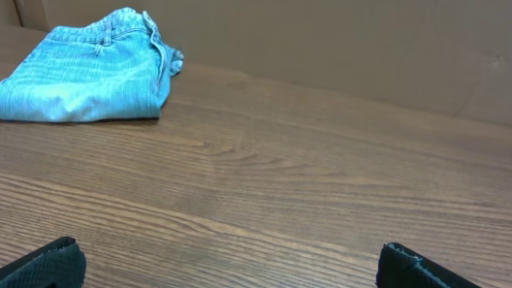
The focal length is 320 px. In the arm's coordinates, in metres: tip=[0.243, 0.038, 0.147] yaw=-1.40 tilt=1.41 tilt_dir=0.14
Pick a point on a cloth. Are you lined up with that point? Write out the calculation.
Cloth: pixel (92, 76)
Where the gripper would land, going straight down: below the picture
Offset right in the picture ≈ -0.180 m
Offset up in the picture ≈ 0.365 m
Picture right, in the arm's axes = (cos(yaw), sin(yaw)) = (cos(-1.40), sin(-1.40)) = (0.170, -0.985)
Picture up, in the arm's axes = (-sin(yaw), cos(yaw)) = (0.985, 0.170)
Move = offset right × picture right + offset up × picture up = -0.180 × (0.170, -0.985) + 0.365 × (0.985, 0.170) = (0.329, 0.239) m
Target = tip + move = (0.243, 0.038) + (0.329, 0.239) = (0.572, 0.277) m
Length of the move = √(0.329² + 0.239²) = 0.407 m
Lined up (within 0.02 m)? 0.407 ≥ 0.02, so no
